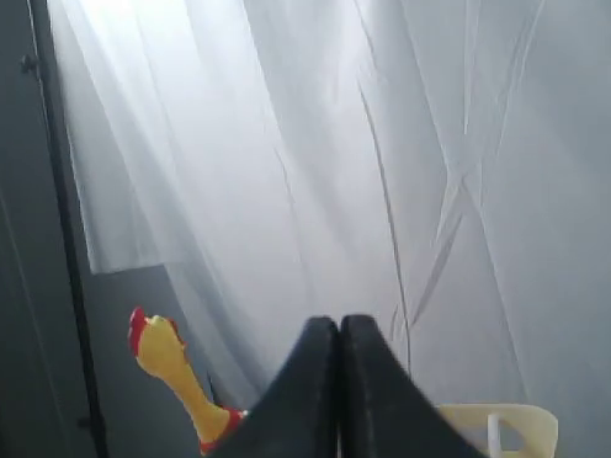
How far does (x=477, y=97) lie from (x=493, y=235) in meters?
0.18

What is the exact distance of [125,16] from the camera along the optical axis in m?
1.06

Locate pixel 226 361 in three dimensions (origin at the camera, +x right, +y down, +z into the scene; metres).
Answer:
(-0.152, 0.254, 1.196)

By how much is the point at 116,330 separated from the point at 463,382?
0.84 m

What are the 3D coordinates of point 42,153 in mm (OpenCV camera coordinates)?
(-648, -189, 1543)

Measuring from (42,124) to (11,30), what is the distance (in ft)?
0.78

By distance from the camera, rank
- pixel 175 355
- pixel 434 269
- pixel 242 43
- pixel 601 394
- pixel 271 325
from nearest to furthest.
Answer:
pixel 175 355 < pixel 601 394 < pixel 434 269 < pixel 242 43 < pixel 271 325

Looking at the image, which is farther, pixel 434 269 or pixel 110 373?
pixel 110 373

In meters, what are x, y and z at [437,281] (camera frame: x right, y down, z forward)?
(0.183, 0.072, 0.837)

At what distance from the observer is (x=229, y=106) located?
967 mm

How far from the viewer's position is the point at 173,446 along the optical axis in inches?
54.19

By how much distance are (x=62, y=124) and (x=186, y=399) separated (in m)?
0.95

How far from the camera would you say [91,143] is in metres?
1.33

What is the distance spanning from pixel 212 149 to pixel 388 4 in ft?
1.30

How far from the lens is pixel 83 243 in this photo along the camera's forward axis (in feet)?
4.78

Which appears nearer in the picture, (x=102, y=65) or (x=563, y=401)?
(x=563, y=401)

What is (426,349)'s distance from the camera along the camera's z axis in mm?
875

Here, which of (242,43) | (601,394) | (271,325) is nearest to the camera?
(601,394)

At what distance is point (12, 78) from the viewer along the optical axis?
153.3cm

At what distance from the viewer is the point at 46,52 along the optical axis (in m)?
1.35

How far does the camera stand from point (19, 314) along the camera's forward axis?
69.79 inches

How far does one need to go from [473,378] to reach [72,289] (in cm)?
102.8

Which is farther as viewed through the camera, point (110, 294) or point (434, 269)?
point (110, 294)
